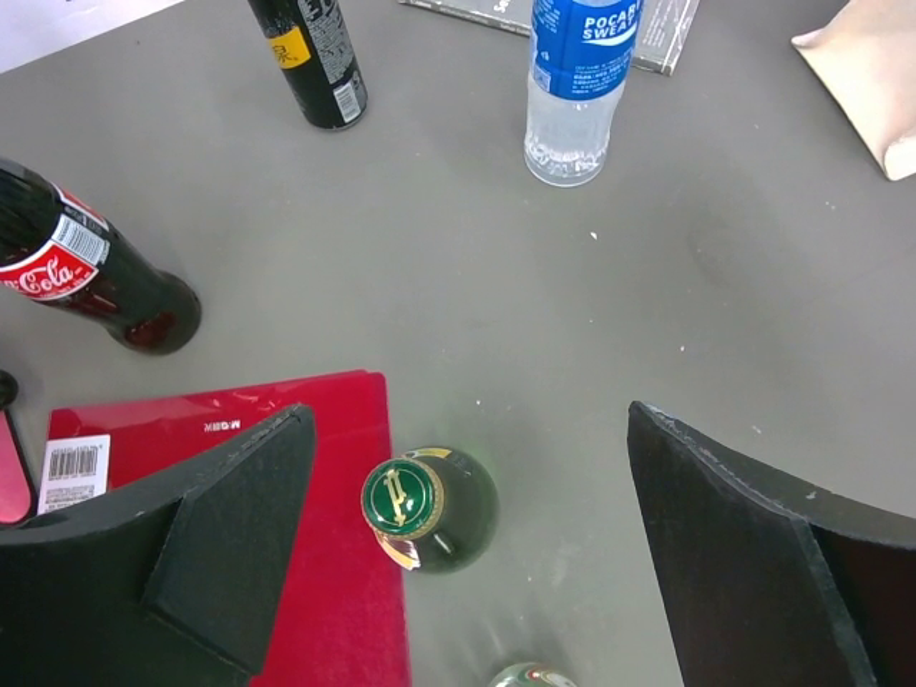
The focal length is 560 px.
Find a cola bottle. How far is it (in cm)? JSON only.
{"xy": [86, 279], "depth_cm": 30.8}
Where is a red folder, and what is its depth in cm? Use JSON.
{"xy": [145, 421], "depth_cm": 39.0}
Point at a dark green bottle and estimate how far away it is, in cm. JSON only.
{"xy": [431, 507], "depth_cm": 19.1}
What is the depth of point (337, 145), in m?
0.462
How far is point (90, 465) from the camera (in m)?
0.376
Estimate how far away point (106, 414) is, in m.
0.393
